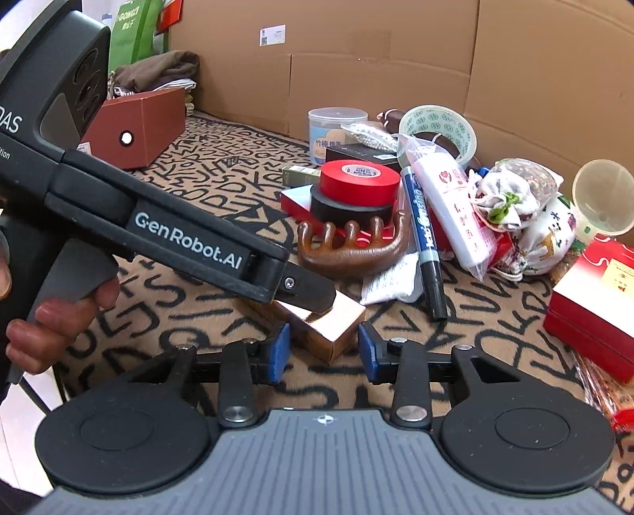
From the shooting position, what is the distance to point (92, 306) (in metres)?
0.10

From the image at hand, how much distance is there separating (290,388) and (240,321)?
0.06m

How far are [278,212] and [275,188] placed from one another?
6.6 cm

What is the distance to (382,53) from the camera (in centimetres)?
37.8

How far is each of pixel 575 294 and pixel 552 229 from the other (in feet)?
0.28

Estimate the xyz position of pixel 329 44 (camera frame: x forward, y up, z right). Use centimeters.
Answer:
(42.2, 37.0, 0.7)

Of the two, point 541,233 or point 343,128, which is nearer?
point 541,233

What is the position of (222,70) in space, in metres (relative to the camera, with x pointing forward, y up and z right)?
(0.623, 0.479, -0.268)

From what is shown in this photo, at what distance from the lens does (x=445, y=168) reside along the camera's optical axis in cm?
21.9

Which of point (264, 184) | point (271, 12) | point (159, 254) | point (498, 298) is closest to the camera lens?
point (159, 254)

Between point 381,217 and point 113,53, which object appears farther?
point 113,53

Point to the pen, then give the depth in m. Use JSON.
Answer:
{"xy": [426, 237], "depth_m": 0.216}

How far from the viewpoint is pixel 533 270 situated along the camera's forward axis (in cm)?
23.5

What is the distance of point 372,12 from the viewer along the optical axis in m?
0.35

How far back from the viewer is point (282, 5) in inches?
16.98

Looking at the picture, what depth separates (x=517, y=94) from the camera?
11.16 inches

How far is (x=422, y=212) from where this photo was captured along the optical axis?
22.8 centimetres

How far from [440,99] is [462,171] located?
0.664 feet
